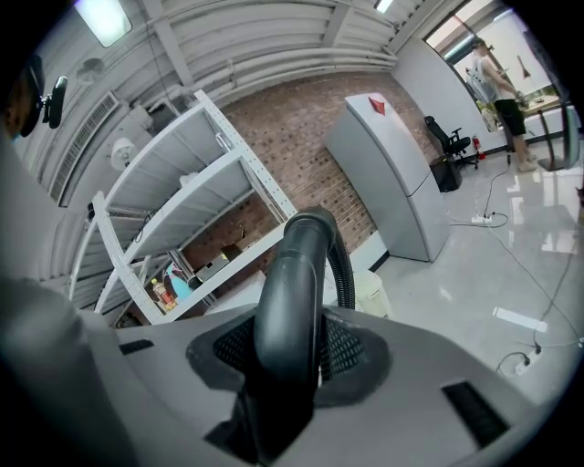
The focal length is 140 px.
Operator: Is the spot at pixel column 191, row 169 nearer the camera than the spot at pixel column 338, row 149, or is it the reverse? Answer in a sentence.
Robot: Between the spot at pixel column 191, row 169 and the spot at pixel column 338, row 149, the one closer to the camera is the spot at pixel column 191, row 169.
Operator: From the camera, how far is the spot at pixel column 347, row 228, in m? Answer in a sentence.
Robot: The z-distance from the camera to the spot at pixel column 347, row 228 is 1.367 m.
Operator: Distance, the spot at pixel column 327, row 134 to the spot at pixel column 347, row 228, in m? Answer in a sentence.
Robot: Going straight from the spot at pixel column 327, row 134 to the spot at pixel column 347, row 228 covers 0.949 m.
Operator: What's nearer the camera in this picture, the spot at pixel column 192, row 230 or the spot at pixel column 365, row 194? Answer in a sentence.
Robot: In this photo, of the spot at pixel column 192, row 230 and the spot at pixel column 365, row 194, the one closer to the camera is the spot at pixel column 192, row 230.
